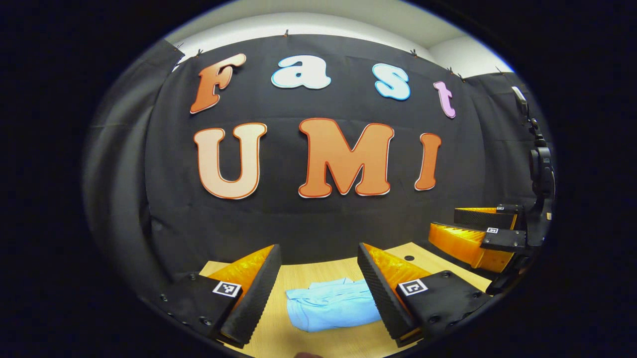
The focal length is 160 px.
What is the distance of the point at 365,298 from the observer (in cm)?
40.0

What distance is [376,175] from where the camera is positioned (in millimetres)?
599

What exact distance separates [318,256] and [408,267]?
25.58 inches

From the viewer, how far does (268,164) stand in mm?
550

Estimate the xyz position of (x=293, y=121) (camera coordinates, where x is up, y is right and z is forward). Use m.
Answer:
(0.254, -0.088, 0.532)

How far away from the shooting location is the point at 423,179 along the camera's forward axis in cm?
63.9

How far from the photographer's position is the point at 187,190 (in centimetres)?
52.4

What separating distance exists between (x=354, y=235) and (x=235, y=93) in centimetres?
85.3

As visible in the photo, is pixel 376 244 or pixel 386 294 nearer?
pixel 386 294

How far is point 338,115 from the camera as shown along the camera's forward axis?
1.788 ft

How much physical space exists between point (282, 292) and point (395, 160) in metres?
0.757

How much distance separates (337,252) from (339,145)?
0.522m

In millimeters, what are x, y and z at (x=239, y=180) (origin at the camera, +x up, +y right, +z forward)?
(8, -292, 546)

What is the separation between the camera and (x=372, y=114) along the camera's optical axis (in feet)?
1.832

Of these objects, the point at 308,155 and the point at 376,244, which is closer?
the point at 308,155

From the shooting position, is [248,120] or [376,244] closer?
[248,120]

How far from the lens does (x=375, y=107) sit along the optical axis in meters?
0.554

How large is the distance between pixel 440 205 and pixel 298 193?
772 mm

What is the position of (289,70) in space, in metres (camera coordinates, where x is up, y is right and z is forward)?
(0.517, -0.113, 0.489)

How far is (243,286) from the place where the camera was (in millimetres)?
69

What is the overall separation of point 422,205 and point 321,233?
52.6 centimetres
